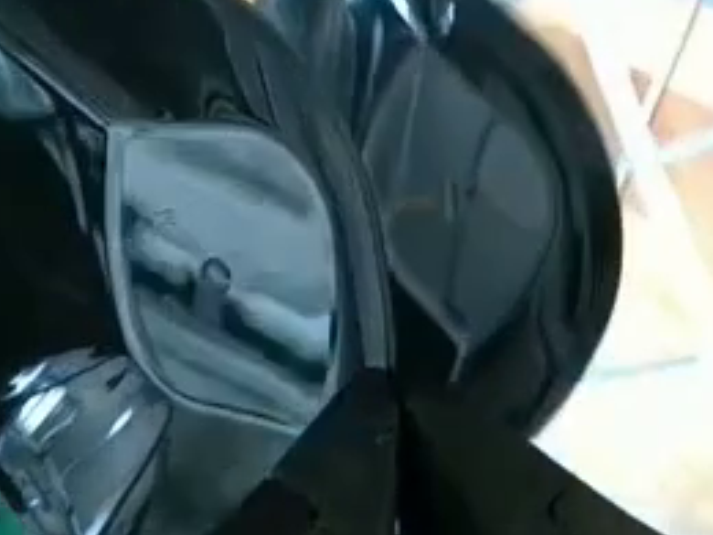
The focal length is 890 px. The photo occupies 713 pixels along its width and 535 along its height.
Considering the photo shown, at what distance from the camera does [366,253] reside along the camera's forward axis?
11.3cm

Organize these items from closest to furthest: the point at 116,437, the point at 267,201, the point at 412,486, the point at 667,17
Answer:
the point at 412,486, the point at 267,201, the point at 116,437, the point at 667,17

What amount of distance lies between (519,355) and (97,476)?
0.069 meters

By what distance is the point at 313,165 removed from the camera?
4.55 inches

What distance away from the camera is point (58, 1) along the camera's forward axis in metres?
0.127

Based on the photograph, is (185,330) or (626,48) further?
(626,48)

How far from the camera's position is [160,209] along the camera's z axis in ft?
0.418

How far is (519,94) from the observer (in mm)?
128

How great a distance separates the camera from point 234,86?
119 millimetres

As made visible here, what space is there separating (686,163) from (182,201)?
0.717 ft

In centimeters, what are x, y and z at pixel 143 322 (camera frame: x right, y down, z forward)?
(-3.2, 0.8, 13.4)

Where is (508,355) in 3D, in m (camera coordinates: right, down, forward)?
(0.022, 0.013, 0.134)

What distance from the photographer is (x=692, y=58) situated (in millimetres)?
285

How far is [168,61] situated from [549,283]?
0.063 metres

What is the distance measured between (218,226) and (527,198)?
45 mm

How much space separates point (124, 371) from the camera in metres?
0.140

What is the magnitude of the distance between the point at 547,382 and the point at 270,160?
0.173 ft

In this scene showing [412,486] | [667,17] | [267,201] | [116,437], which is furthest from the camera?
[667,17]

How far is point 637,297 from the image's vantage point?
32.6 centimetres

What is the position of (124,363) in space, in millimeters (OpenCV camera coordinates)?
(-37, 15, 140)

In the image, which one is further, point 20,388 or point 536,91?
point 20,388

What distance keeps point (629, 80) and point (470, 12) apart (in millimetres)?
192
